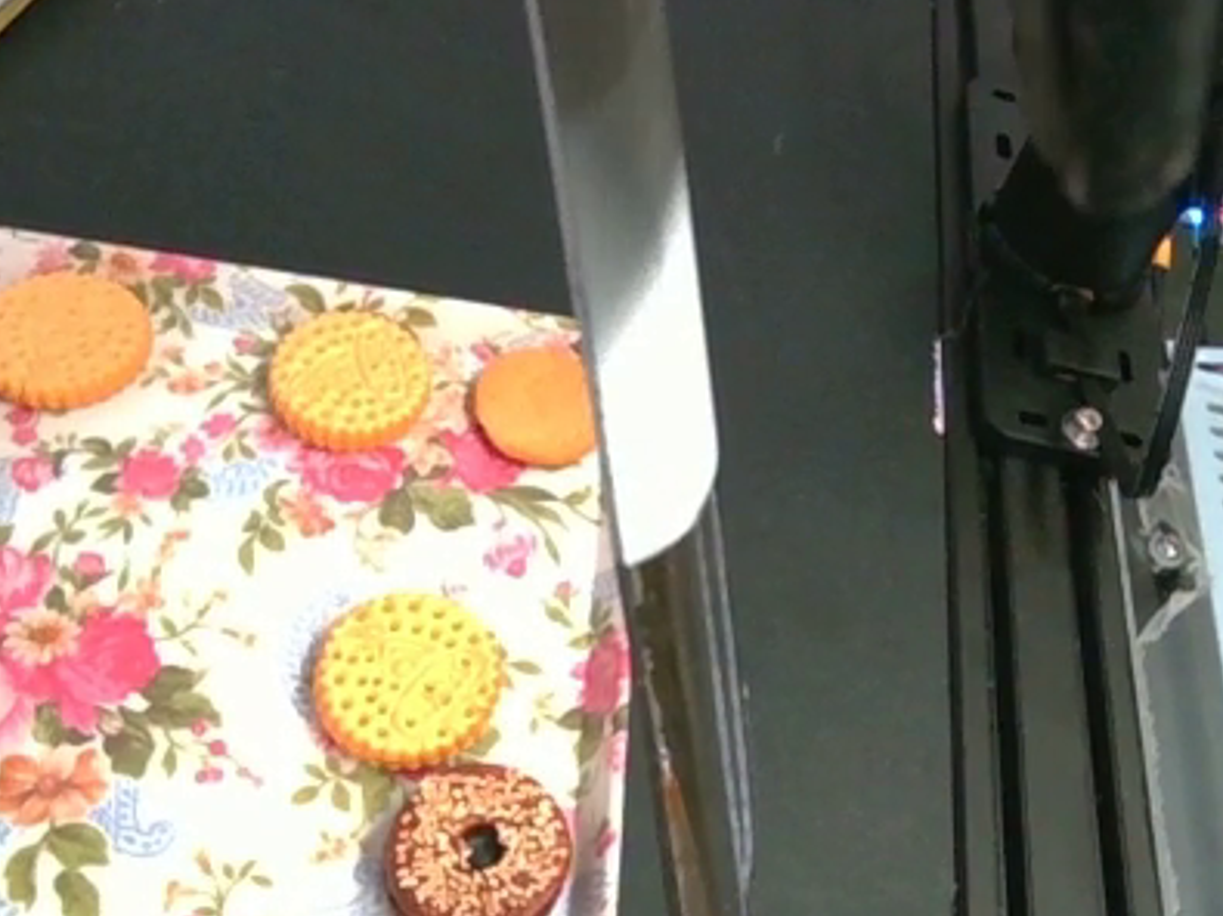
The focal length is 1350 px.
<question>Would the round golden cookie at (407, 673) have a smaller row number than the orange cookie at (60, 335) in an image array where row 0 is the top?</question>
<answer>no</answer>
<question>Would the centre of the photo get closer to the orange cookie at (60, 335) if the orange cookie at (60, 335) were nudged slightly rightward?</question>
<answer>yes</answer>
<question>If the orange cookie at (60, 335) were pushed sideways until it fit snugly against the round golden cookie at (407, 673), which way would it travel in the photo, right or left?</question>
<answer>right</answer>
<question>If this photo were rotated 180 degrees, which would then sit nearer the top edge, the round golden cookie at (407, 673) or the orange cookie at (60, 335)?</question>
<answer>the round golden cookie</answer>
